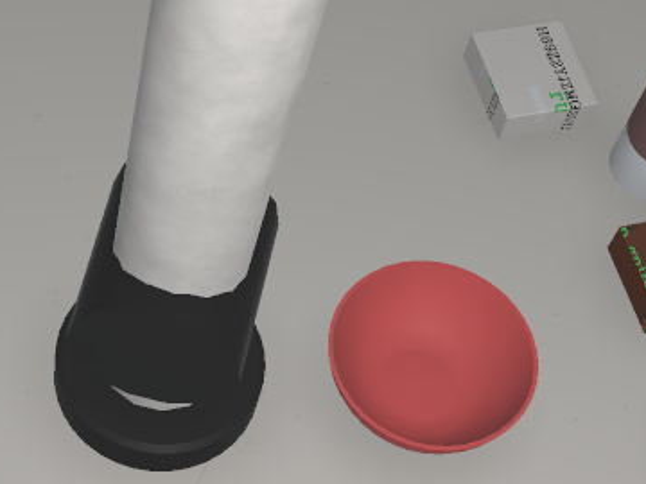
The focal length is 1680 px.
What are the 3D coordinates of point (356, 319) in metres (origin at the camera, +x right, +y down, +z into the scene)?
(0.022, 0.051, 1.097)

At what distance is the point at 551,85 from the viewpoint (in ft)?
4.027

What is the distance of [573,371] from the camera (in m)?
1.135

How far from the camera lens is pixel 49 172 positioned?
3.772ft

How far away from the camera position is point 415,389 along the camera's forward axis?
110.3 centimetres

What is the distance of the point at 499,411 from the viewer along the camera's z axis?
108.2 cm

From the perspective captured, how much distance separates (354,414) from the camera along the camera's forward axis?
105.3 centimetres

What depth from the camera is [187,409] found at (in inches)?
40.69

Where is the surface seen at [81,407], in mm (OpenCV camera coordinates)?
(-148, 101, 1023)

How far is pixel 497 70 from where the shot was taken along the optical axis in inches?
48.27

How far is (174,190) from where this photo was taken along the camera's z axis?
831 millimetres

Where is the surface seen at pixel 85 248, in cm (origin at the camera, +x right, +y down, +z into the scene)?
(-15.9, 0.4, 112.3)
